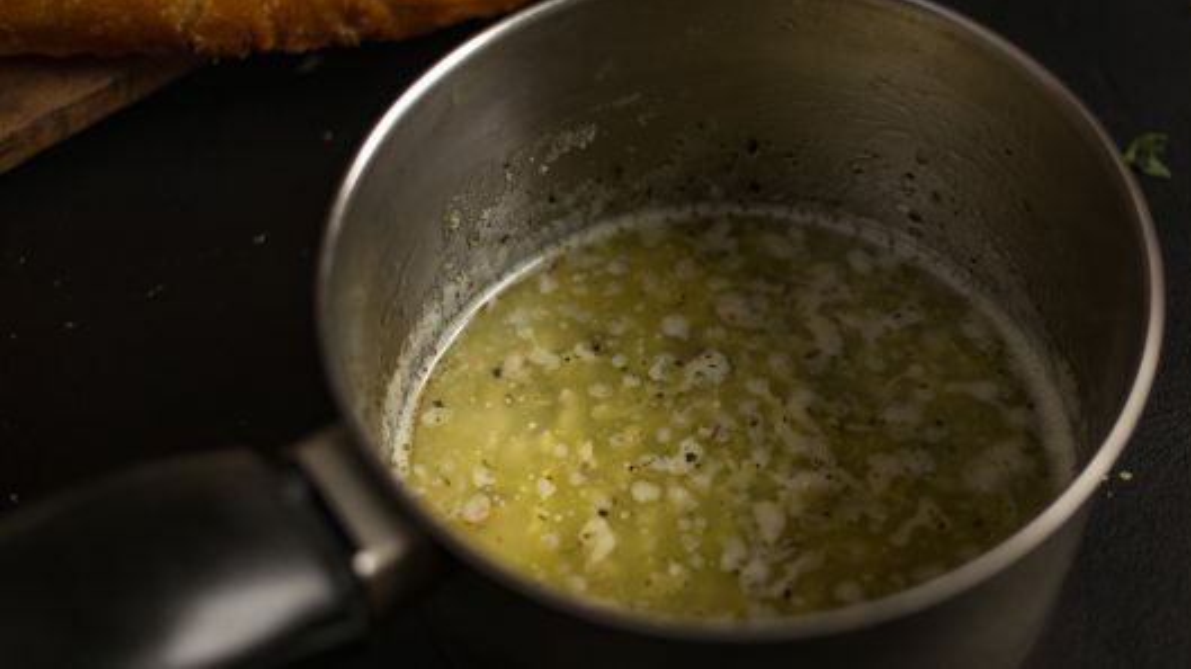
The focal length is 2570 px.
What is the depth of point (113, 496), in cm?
40.5
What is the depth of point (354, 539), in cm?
41.3
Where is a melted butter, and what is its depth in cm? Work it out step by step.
Location: (730, 422)
Opposite edges: (415, 417), (1045, 431)
Apparent size = √((1045 - 415)² + (431 - 417)²) = 630 px
Physical size ≈ 12.5 cm
Distance from the camera = focal length · physical size / apparent size = 2570 · 12.5 / 630 = 51.0 cm
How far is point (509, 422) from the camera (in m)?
0.51
